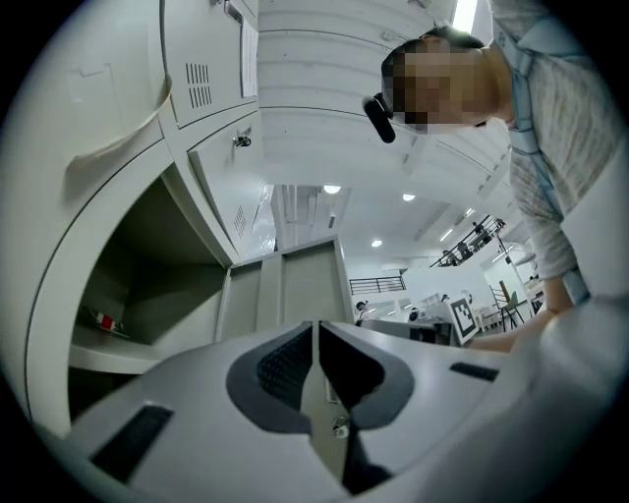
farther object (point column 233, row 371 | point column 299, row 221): point column 299, row 221
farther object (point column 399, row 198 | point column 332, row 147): point column 399, row 198
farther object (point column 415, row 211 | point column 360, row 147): point column 415, row 211
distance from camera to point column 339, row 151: 1.40 meters
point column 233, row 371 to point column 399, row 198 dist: 4.55 meters
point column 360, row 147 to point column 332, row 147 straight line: 0.30 meters
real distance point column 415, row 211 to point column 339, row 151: 3.73 meters
